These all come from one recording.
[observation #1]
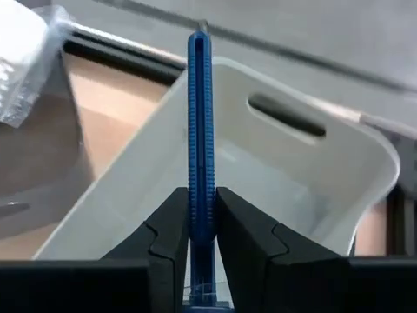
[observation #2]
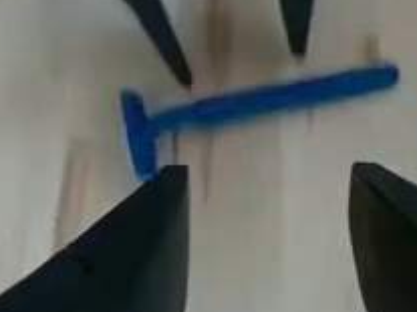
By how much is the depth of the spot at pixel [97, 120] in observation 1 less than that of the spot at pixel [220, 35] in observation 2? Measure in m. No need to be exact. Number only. 0.04
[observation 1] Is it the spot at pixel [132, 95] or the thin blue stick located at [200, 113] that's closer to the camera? thin blue stick located at [200, 113]
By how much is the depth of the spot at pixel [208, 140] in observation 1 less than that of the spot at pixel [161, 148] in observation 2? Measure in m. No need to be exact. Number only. 0.16
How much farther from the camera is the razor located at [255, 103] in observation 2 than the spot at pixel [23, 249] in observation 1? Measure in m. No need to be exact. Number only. 0.08
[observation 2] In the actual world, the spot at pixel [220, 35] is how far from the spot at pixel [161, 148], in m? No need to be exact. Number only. 0.06
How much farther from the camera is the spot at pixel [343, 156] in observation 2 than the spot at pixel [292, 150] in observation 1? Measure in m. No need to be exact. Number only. 0.04
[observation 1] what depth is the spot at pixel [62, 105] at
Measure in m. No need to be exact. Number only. 0.25
